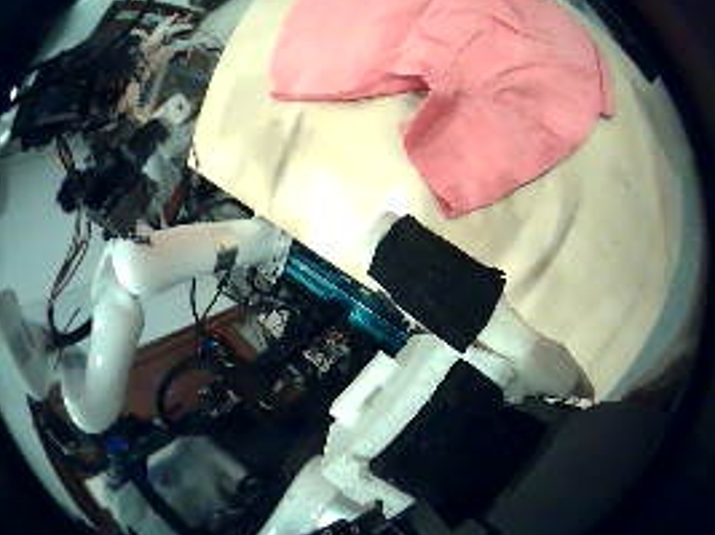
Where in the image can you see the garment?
[451,62]

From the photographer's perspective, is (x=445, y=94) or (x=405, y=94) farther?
(x=405, y=94)

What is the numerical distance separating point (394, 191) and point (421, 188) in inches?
1.46

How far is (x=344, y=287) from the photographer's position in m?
0.403

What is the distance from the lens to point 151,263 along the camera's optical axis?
0.614 feet

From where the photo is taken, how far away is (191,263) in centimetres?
24.8

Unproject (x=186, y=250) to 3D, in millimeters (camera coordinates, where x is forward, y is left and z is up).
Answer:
(239, 258, 24)

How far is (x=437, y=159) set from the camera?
230 mm

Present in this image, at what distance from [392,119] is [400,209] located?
13.2cm

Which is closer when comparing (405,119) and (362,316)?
(405,119)

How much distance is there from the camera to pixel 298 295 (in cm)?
46.6

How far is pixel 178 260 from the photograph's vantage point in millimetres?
227

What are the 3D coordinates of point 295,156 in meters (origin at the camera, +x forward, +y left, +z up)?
(0.316, 0.107, 0.198)

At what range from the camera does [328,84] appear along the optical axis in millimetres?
252

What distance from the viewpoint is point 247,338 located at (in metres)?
1.550

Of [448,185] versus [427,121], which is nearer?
[427,121]

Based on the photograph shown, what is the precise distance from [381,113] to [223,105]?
45.1cm

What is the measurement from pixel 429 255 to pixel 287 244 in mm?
409
